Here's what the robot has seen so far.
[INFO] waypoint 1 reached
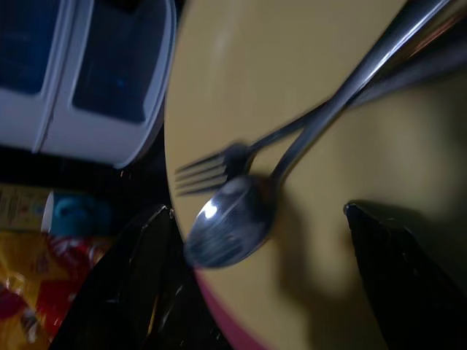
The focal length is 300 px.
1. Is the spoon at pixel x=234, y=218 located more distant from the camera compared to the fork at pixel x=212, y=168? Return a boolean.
False
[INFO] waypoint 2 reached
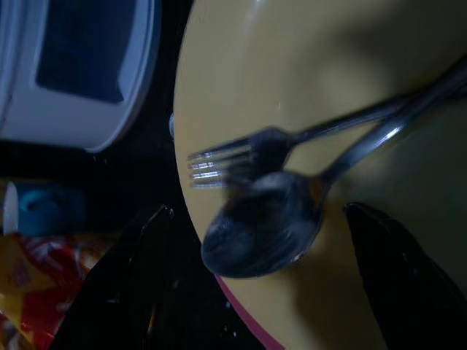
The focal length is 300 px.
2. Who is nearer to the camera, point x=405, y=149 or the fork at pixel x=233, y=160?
Point x=405, y=149.
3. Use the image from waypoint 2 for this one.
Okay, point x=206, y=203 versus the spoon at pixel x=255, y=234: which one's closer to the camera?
The spoon at pixel x=255, y=234.
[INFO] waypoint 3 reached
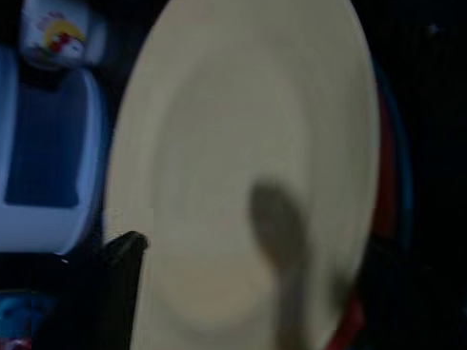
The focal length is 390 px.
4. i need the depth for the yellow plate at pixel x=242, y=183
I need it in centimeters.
Approximately 19.1 cm.
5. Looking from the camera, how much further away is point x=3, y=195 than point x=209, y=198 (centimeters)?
Approximately 16.1 cm.
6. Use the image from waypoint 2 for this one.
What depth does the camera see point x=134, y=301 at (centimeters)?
Approximately 7.2 cm.
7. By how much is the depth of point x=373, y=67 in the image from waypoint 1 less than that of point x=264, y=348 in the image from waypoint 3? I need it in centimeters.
5.8 cm.
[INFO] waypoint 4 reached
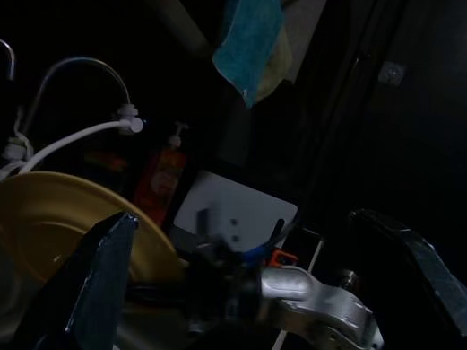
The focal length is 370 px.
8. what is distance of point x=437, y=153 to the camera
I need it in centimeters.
Approximately 87.8 cm.
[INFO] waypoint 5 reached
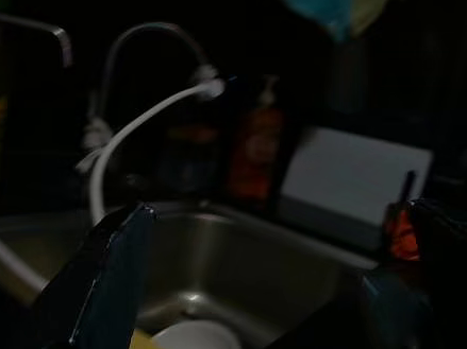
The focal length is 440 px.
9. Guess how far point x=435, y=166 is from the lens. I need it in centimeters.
Approximately 86.7 cm.
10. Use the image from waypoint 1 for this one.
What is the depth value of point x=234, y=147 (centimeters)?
Approximately 15.3 cm.
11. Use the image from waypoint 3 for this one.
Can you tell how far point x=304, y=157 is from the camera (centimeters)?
Approximately 16.2 cm.
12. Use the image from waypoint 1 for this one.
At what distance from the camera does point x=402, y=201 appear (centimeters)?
Approximately 9.0 cm.
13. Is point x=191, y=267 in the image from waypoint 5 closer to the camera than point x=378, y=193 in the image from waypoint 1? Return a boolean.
False
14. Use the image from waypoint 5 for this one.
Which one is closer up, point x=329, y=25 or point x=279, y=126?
Point x=329, y=25.
